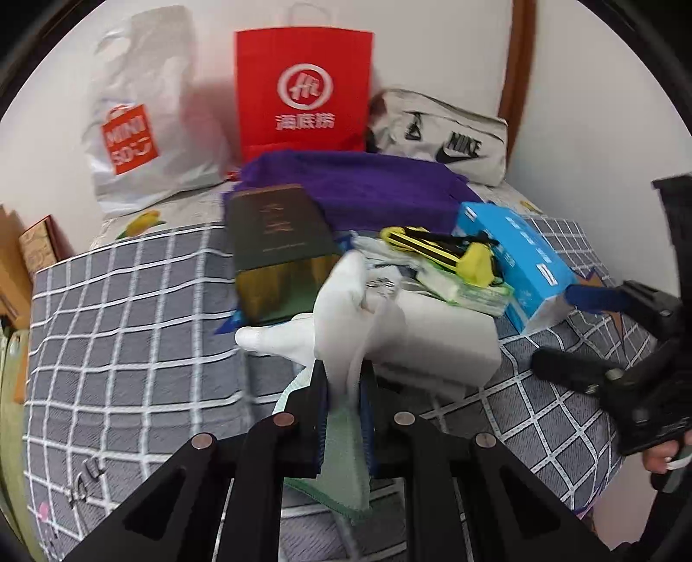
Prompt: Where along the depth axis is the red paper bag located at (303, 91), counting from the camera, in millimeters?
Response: 333mm

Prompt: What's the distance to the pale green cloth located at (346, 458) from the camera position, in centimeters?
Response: 10.1cm

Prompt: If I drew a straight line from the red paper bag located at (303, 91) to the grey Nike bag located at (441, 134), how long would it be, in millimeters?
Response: 270mm

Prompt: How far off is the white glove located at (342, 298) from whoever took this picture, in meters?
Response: 0.132m

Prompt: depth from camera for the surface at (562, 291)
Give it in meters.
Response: 0.183m

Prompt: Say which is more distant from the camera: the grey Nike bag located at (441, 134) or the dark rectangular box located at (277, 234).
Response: the grey Nike bag

